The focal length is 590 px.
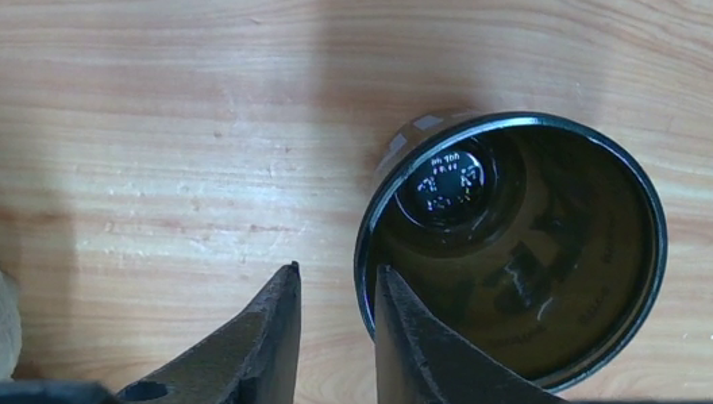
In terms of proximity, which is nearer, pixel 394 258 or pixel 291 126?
pixel 394 258

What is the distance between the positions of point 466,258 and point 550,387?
6.4 cm

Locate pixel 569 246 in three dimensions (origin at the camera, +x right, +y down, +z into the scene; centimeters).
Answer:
(7.3, 1.5, 20.1)

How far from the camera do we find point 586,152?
0.572ft

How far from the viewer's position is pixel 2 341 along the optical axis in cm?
21.3

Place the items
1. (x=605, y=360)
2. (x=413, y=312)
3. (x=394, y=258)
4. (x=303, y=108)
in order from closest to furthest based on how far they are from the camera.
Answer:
(x=413, y=312) → (x=605, y=360) → (x=394, y=258) → (x=303, y=108)

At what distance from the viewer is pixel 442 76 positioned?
0.814 ft

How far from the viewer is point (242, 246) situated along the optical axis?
10.49 inches

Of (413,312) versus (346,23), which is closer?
(413,312)

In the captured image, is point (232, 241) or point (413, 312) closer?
point (413, 312)

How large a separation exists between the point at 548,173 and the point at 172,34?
0.16 metres

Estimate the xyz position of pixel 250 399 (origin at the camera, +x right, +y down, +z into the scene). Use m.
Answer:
(-0.013, 0.024, 0.071)

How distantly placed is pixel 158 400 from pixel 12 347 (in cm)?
19.3

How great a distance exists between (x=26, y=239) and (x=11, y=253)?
10mm

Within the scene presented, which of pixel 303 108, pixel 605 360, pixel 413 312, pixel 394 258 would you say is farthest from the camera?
pixel 303 108

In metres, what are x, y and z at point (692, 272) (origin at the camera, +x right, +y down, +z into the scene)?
(0.161, 0.034, 0.282)

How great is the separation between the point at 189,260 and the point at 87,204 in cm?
5.1

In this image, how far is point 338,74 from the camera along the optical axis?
0.805 feet

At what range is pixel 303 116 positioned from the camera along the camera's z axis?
0.820 feet

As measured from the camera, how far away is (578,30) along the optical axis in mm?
245

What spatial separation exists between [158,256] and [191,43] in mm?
96

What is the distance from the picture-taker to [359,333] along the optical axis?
0.929 feet

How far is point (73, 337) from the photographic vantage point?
27.6 centimetres
